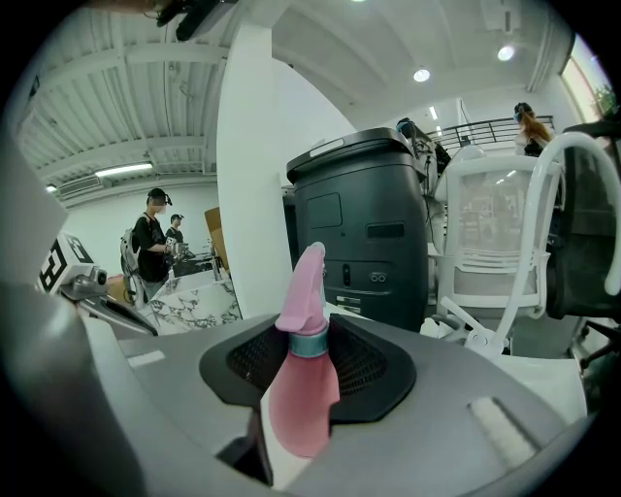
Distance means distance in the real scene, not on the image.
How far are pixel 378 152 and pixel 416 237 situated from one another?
0.30 metres

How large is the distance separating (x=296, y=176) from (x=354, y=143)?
29.9 centimetres

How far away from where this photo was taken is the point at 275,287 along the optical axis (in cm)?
60.7

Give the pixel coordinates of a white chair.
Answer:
(495, 243)

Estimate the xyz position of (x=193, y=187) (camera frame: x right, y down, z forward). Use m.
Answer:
(-3.022, -1.456, 3.045)

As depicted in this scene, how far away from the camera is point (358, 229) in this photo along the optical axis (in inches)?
19.12

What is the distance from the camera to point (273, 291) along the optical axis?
0.60m

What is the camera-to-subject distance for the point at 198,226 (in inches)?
124.24

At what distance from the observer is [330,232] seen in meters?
0.55

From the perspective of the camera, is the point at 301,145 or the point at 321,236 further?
the point at 301,145

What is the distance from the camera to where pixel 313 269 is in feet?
0.33

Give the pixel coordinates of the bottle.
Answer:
(303,388)

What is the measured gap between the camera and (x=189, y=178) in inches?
112.67

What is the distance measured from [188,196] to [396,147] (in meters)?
4.37

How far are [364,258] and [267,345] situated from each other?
46.9cm

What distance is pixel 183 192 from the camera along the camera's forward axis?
2.91 m

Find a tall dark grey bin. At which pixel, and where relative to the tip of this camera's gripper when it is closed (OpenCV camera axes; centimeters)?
(370, 223), offset (20.4, -12.1, 35.6)

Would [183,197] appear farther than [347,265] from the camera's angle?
Yes

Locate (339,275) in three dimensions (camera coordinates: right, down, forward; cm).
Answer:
(11.0, 12.1, 55.6)

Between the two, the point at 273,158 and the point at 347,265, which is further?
the point at 273,158
